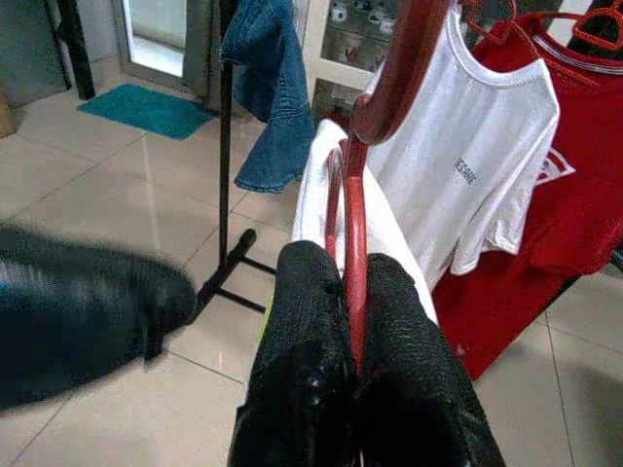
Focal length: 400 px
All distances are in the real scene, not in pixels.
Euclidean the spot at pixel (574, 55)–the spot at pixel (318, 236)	61 cm
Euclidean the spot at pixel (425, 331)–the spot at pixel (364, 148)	4 cm
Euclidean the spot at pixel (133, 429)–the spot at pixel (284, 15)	84 cm
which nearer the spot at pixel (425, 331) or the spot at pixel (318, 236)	the spot at pixel (425, 331)
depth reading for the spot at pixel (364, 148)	9 cm
